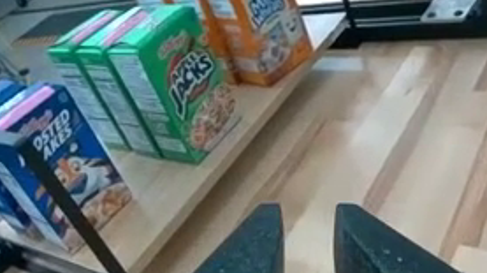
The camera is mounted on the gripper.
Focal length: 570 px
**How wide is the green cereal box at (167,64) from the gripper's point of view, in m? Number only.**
0.081

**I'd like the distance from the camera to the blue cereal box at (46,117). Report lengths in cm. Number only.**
43.5

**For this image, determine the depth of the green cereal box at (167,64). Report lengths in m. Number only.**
0.473

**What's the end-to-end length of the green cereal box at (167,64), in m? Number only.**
0.143

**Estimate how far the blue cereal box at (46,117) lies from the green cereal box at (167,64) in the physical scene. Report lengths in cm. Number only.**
10.5

